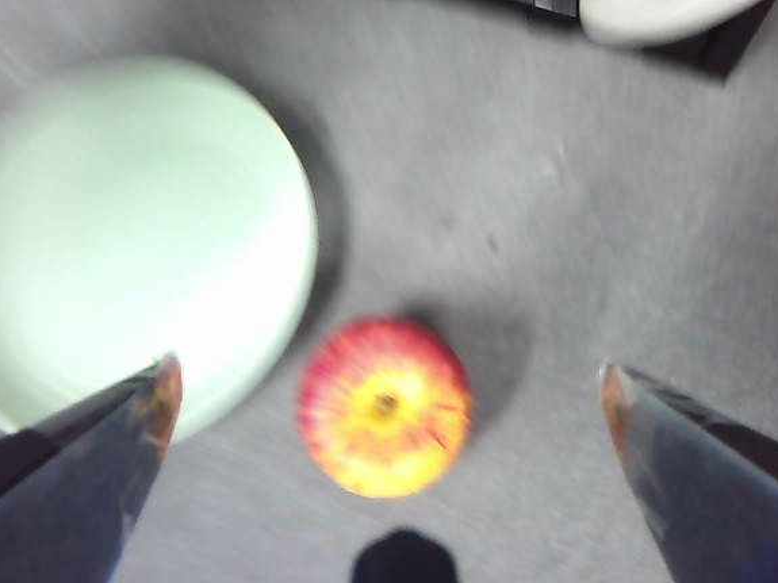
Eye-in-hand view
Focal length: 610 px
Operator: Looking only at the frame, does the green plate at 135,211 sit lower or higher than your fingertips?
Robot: The green plate at 135,211 is higher in the frame.
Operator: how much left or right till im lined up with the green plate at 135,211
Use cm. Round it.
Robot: Estimate: 14 centimetres to the left.
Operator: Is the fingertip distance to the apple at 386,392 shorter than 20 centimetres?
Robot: yes
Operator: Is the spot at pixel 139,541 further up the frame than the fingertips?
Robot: No.
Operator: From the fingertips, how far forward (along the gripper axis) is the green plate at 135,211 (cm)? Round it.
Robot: Approximately 20 centimetres.
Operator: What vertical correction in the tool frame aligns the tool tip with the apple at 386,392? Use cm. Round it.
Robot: The gripper should go 6 centimetres down.
